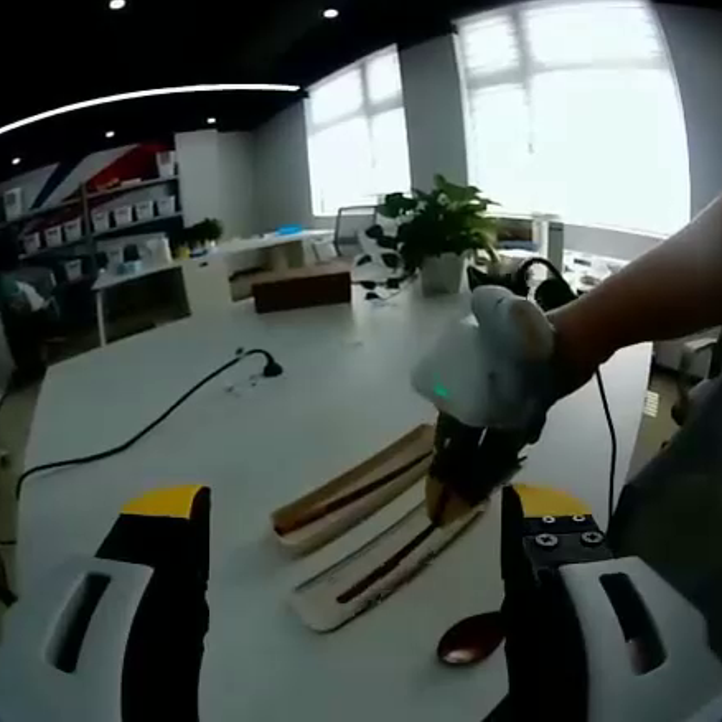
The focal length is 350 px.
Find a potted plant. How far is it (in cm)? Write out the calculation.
Location: (444, 226)
Edges: (397, 193), (466, 261)
Span in pixels = √((466 − 397)² + (261 − 193)²) = 97 px
Real span ≈ 30.4 cm
Distance = focal length × real span / span in pixels = 350 × 30.4 / 97 = 109.7 cm
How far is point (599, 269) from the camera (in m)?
1.313
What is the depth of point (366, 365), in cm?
66.6
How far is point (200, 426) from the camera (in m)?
0.498
